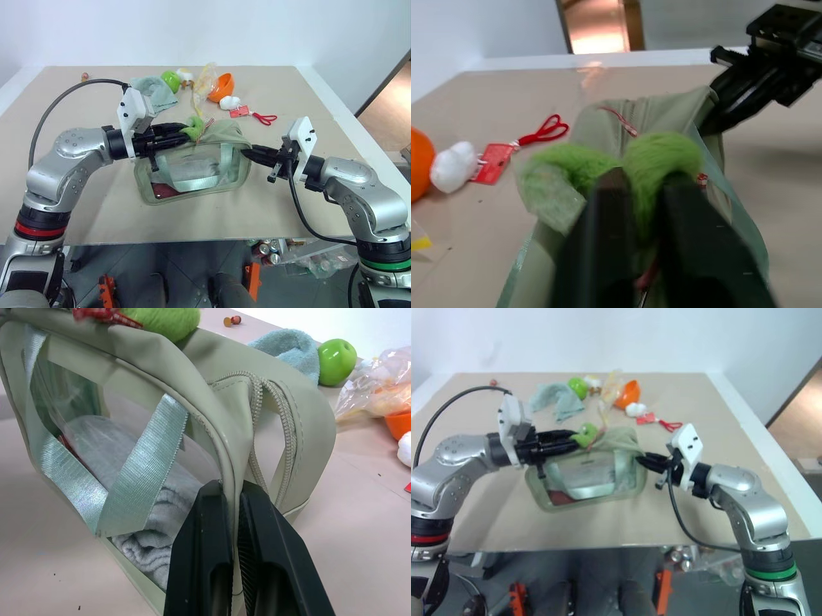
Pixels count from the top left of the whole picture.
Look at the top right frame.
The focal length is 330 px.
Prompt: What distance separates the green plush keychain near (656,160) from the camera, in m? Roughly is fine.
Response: 0.09 m

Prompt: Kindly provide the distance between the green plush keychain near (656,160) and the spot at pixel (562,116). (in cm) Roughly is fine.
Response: 45 cm

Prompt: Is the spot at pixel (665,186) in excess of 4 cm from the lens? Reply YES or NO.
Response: YES

